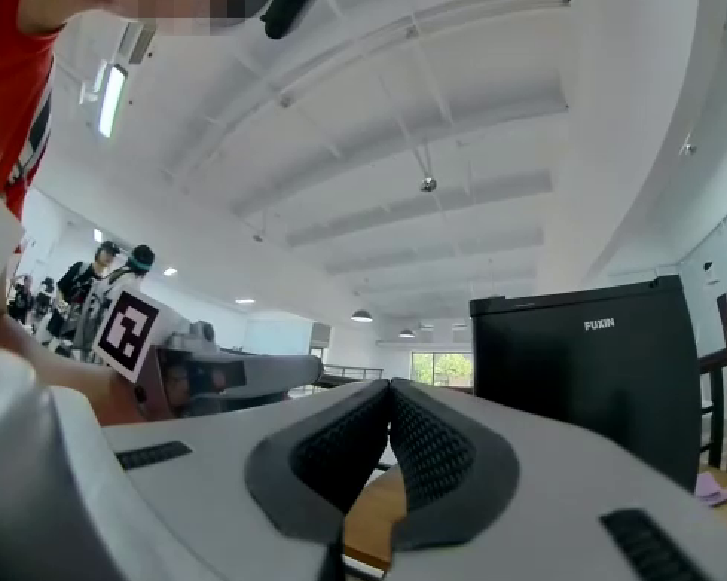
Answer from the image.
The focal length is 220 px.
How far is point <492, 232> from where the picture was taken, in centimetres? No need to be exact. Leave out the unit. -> 406
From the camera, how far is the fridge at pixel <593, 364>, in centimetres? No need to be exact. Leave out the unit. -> 23
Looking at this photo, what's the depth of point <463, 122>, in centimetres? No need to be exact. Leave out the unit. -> 203
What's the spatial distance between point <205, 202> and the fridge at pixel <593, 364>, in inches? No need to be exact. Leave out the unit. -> 215
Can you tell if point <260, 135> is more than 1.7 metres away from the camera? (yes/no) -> Yes.
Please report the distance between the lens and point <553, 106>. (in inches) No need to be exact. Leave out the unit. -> 57
